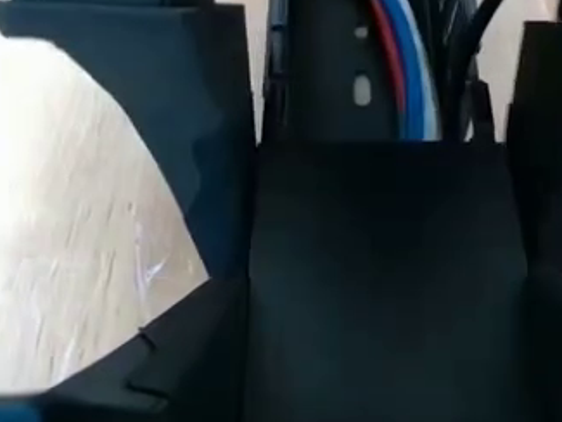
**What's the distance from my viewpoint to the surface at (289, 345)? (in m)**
From the lens, the surface at (289, 345) is about 0.092 meters away.

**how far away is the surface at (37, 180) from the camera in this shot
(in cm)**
The range from the camera to the surface at (37, 180) is 18.2 centimeters.

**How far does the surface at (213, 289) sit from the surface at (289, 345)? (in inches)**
The real-world distance between the surface at (289, 345) and the surface at (213, 289) is approximately 0.6 inches.

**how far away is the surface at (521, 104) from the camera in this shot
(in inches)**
From the lens, the surface at (521, 104) is about 4.3 inches away.

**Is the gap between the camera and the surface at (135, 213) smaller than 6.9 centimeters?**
no

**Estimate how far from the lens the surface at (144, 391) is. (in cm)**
The distance between the lens and the surface at (144, 391) is 6.3 centimeters.

